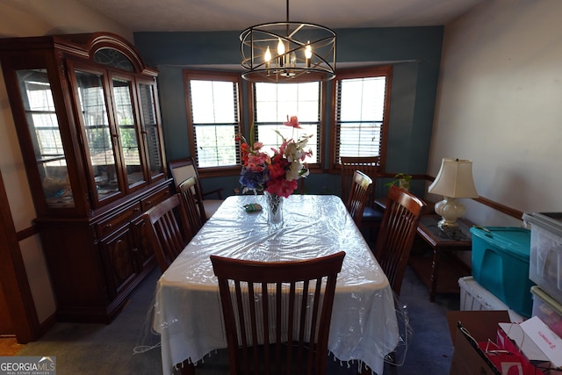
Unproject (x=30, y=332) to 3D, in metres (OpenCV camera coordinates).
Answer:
(-1.73, 1.00, 1.86)

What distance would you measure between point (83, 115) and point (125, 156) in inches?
20.0

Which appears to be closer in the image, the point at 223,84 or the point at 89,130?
the point at 89,130

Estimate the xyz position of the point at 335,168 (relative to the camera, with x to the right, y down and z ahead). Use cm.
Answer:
(74, -26, 363)

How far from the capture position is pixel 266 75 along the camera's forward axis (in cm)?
176

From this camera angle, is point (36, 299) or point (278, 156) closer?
point (278, 156)

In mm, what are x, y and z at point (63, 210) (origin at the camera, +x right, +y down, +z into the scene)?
(-1521, 160, 1887)

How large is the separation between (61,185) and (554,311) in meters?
2.94

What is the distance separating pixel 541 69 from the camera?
1837 millimetres

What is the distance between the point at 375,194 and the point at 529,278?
78.5 inches

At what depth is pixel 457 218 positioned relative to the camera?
2.51 m

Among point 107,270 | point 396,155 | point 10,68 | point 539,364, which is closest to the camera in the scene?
point 539,364

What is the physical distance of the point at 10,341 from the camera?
188cm

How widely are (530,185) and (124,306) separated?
10.7 ft

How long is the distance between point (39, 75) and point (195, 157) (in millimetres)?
1875

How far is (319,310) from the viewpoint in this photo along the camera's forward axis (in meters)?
1.18

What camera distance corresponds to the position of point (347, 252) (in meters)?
1.44

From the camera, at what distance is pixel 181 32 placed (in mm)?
3049

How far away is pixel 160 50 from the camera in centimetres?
309

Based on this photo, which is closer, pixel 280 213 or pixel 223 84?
pixel 280 213

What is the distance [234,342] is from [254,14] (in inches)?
109

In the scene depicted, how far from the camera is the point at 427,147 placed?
3244 millimetres

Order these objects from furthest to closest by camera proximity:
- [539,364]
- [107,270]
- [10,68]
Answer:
[107,270], [10,68], [539,364]
